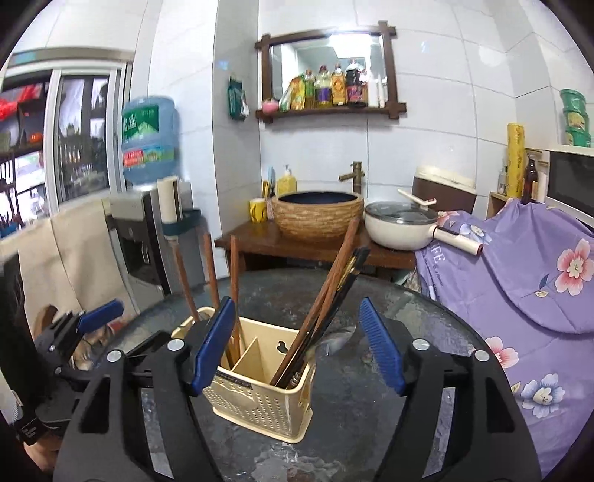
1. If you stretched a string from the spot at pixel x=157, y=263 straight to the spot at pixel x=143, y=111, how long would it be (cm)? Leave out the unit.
65.2
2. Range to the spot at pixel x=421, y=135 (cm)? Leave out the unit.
92.3
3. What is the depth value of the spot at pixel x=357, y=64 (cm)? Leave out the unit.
82.3
